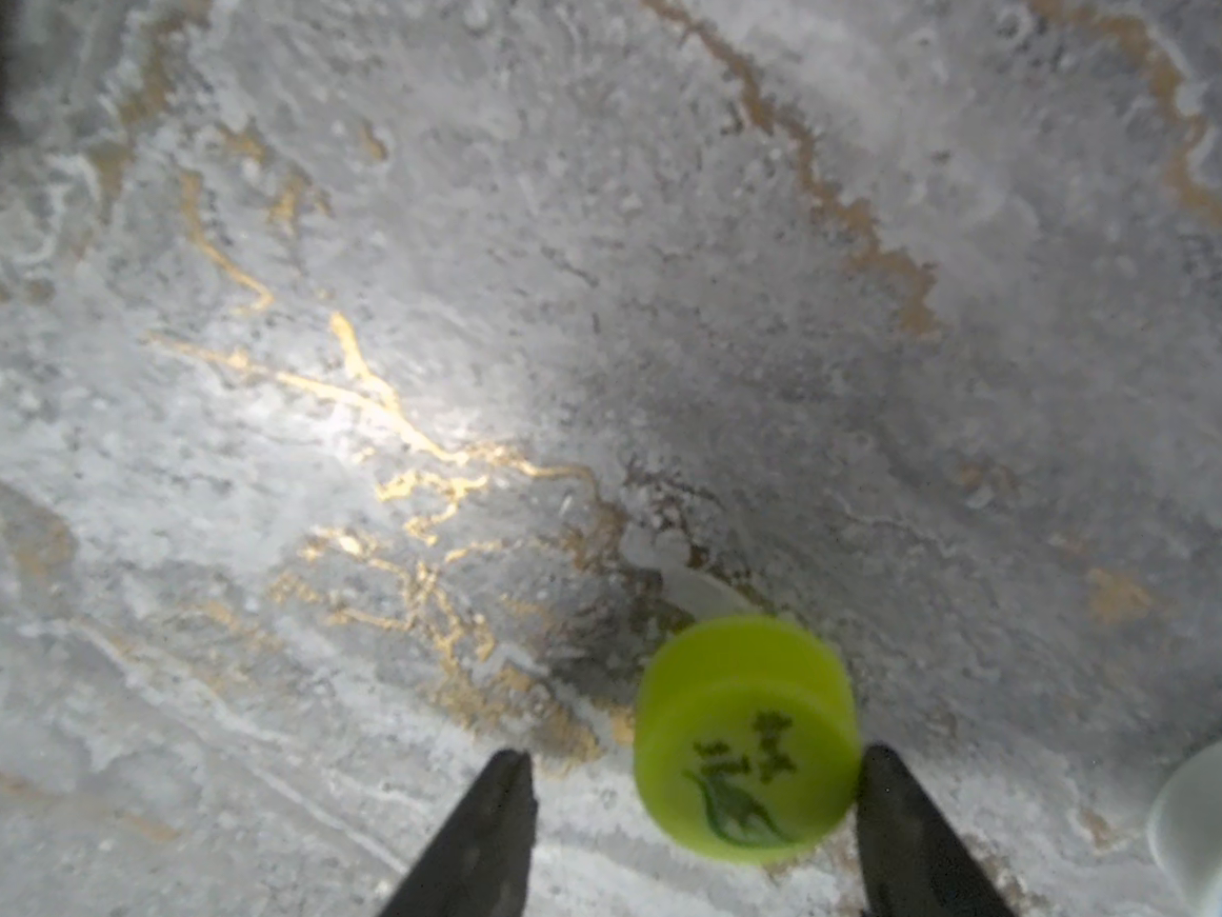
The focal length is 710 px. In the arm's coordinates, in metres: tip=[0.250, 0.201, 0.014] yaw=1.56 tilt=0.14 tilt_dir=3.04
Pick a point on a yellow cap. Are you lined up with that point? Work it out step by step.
Yellow cap: pixel (745, 698)
Where the gripper would land: (702, 792)
Gap right in the picture ≈ 0.006 m
Gap up in the picture ≈ 0.018 m
Picture right, in the arm's axes = (cos(yaw), sin(yaw)) = (cos(1.56), sin(1.56)) = (0.011, 1.000)
Picture up, in the arm's axes = (-sin(yaw), cos(yaw)) = (-1.000, 0.011)
Move = gap right × picture right + gap up × picture up = 0.006 × (0.011, 1.000) + 0.018 × (-1.000, 0.011) = (-0.018, 0.006) m
New position = tip + move = (0.250, 0.201) + (-0.018, 0.006) = (0.232, 0.207) m
Length of the move = √((-0.018)² + 0.006²) = 0.019 m
Lined up (within 0.02 m)? 0.019 < 0.02, so yes
